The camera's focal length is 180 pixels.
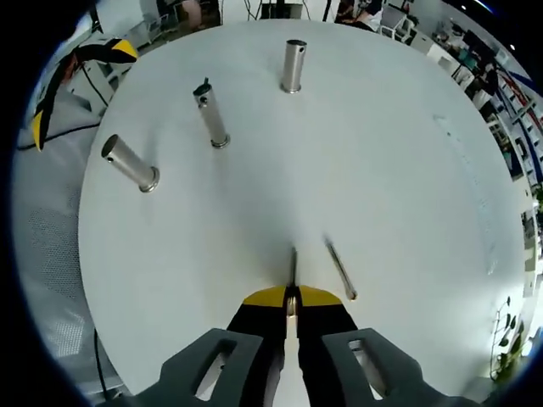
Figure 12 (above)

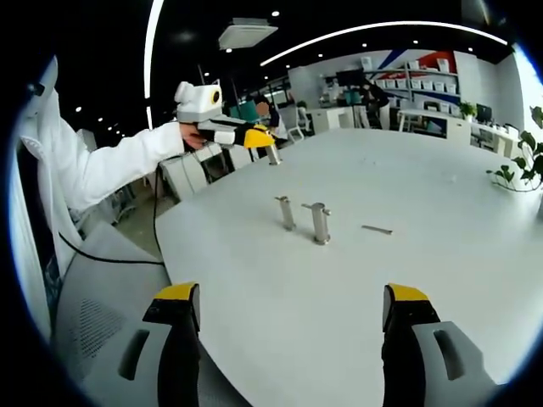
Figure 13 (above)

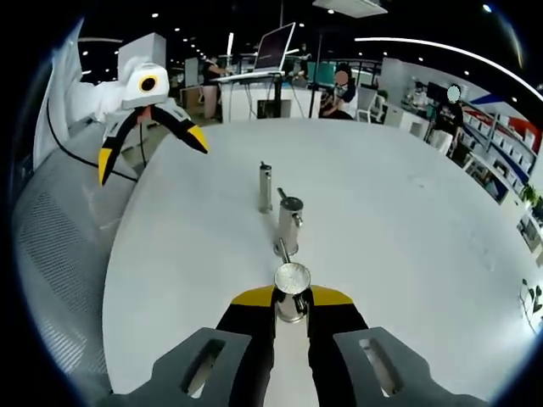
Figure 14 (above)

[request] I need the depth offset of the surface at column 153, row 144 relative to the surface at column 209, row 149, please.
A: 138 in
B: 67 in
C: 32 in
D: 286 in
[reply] B
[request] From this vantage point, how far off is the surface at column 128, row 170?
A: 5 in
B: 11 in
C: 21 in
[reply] B
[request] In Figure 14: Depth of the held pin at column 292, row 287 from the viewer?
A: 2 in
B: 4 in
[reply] B
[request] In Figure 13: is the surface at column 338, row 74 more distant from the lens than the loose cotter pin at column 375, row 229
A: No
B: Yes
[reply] B
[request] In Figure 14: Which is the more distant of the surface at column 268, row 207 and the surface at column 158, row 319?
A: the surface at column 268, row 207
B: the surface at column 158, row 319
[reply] A
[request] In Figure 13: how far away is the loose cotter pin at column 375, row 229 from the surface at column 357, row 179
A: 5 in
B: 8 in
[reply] B
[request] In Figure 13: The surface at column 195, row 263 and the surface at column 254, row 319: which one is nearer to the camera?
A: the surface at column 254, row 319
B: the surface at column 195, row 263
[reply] A
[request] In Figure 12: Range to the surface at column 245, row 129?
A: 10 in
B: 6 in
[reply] B
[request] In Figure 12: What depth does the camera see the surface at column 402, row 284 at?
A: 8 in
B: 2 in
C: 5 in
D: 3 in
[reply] C
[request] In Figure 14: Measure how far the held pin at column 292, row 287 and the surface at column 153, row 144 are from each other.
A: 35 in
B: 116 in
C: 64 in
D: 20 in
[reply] B
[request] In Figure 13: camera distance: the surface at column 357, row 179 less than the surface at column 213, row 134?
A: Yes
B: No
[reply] B
